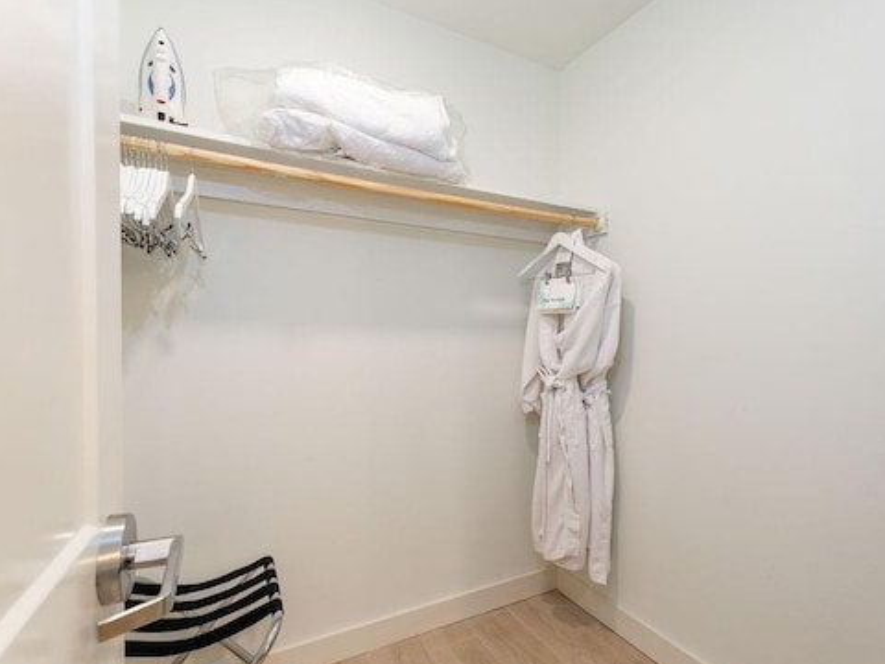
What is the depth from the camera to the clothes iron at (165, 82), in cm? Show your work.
Edge pixels: (159, 27), (162, 122)
True span parallel to the image plane ≈ 25.1 cm
Span in the image = √((162 − 159)² + (122 − 27)²) = 95 px
Focal length ≈ 450 px
Distance from the camera = focal length × true span / span in the image = 450 × 25.1 / 95 = 118.9 cm
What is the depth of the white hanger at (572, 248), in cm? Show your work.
Edge pixels: (517, 275), (616, 265)
True span parallel to the image plane ≈ 38.0 cm
Span in the image = √((616 − 517)² + (275 − 265)²) = 100 px
Distance from the camera = focal length × true span / span in the image = 450 × 38.0 / 100 = 171.0 cm
